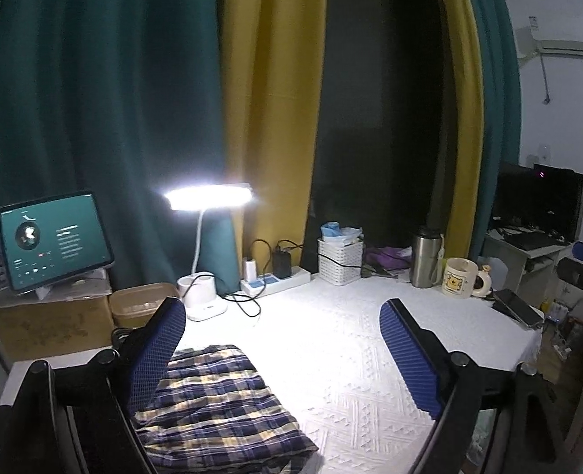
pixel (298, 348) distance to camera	47.1 cm
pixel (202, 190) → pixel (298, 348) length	33.2 cm
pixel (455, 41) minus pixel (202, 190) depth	19.5 cm
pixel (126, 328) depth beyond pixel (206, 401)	14.1 cm
